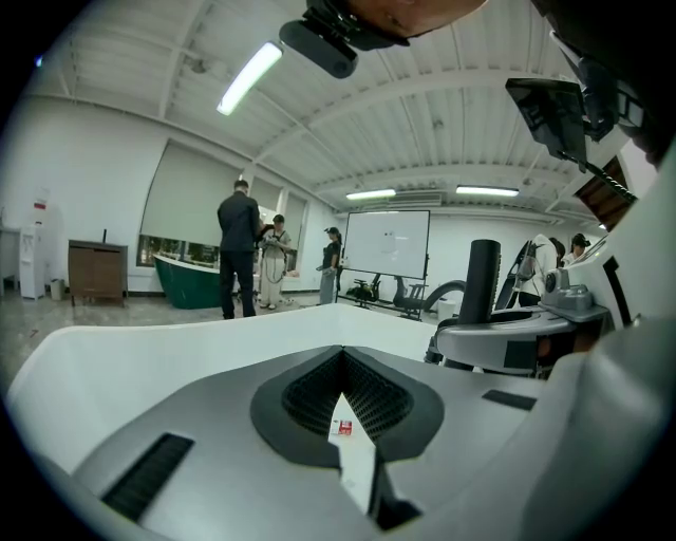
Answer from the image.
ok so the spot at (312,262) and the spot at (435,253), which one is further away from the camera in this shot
the spot at (312,262)
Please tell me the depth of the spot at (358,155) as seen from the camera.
approx. 2.56 metres
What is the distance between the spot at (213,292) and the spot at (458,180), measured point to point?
approx. 4.68 metres
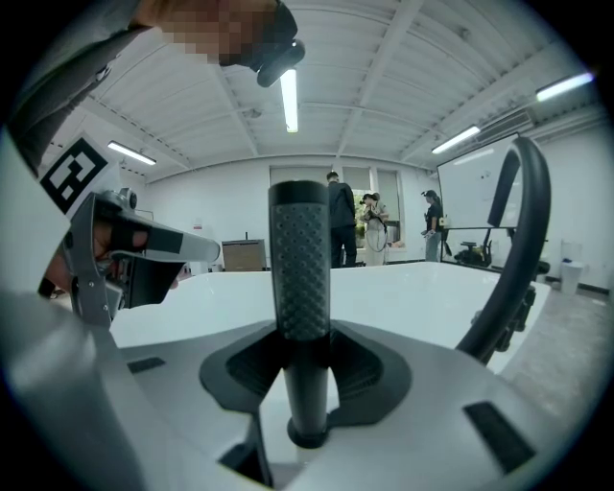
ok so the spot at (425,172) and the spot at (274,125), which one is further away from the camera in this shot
the spot at (425,172)
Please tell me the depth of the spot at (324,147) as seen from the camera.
approx. 2.95 metres
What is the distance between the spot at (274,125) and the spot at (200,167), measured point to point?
approx. 2.13 metres
